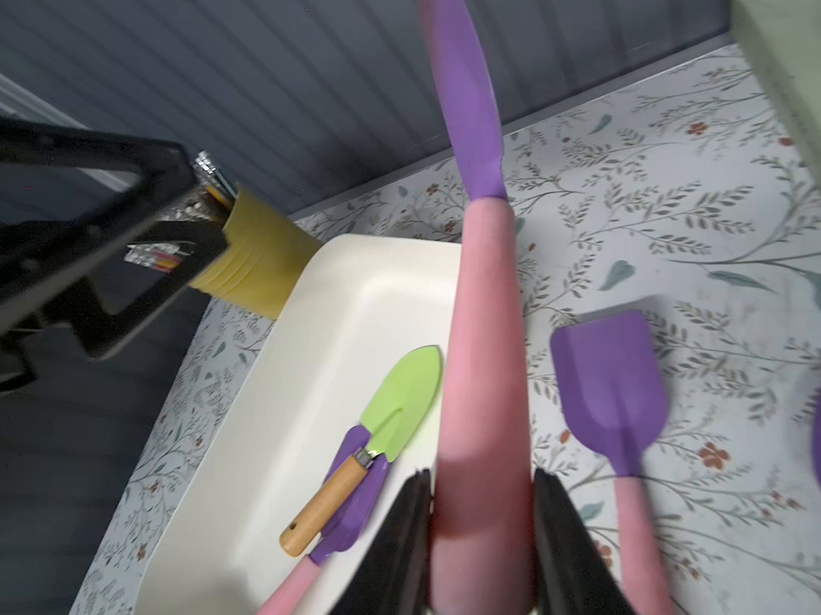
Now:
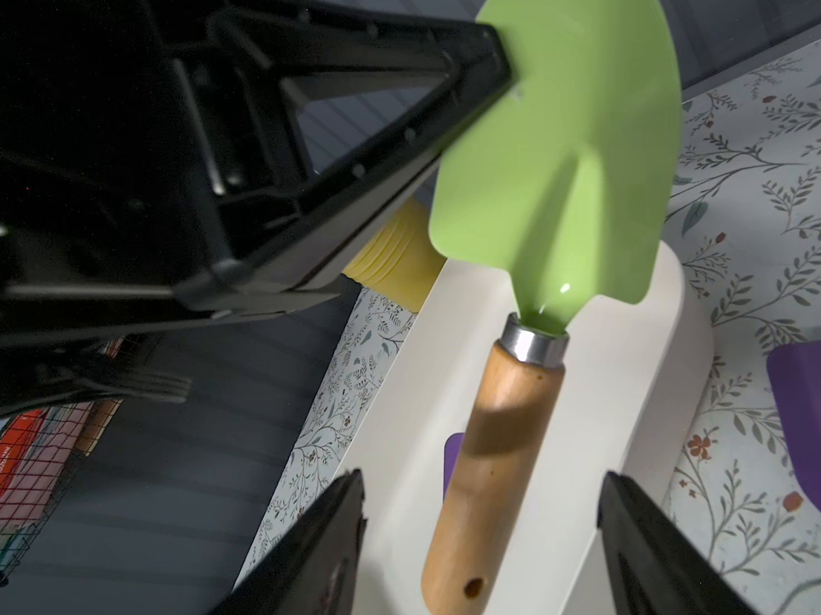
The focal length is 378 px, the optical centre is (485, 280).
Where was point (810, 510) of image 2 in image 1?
[572, 439]
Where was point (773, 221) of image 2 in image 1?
[564, 234]
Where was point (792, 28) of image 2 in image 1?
[585, 84]
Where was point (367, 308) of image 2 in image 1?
[220, 317]
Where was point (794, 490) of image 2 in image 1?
[564, 427]
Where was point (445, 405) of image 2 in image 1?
[309, 407]
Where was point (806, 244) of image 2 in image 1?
[581, 253]
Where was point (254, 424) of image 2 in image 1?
[71, 464]
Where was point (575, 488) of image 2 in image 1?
[424, 459]
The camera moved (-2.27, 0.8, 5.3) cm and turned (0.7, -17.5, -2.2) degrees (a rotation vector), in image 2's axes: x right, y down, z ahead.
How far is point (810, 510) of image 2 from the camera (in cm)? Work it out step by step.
In image 1: (572, 439)
Lens distortion: small, but non-square pixels can throw off triangulation
Depth by eye: about 18.6 cm
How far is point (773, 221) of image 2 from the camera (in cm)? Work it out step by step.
In image 1: (564, 234)
Lens distortion: small
Without the rotation = (564, 234) rotated by (-0.7, 17.5, 2.2) degrees = (699, 239)
Shift in x = 699 - 773 = -74 px
Pixels from centre = 699 - 485 = 214 px
Depth = (focal length * move right - pixels from centre * move ahead) / shift = (378 * (-2.27) - 214 * 5.3) / (-74) = (-858.06 - 1134.2) / (-74) = -1992.26 / (-74) = 26.9 cm
